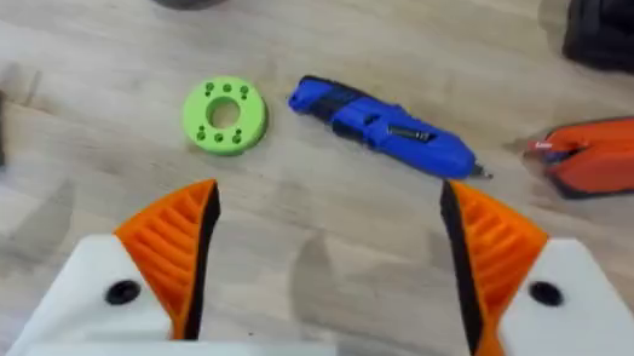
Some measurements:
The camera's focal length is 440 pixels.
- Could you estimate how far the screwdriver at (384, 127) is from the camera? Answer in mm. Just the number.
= 453
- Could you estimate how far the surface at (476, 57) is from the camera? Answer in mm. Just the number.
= 510
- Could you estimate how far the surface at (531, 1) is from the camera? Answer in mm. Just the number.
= 524
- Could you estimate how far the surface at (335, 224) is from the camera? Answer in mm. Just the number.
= 472
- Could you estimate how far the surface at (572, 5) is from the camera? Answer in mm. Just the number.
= 506
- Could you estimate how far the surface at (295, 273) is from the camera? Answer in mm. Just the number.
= 462
